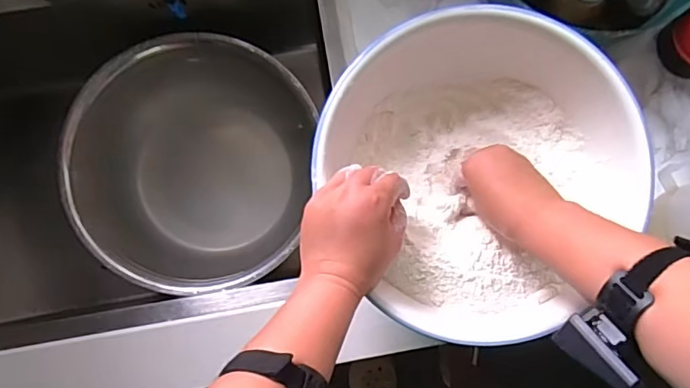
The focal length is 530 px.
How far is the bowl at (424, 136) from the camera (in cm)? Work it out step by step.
Edges: (310, 175), (654, 175)
Actual size ≈ 36.0 cm
Size in the image = 654 − 310 = 344 px
Distance = focal length × actual size / size in the image = 530 × 36.0 / 344 = 55.5 cm
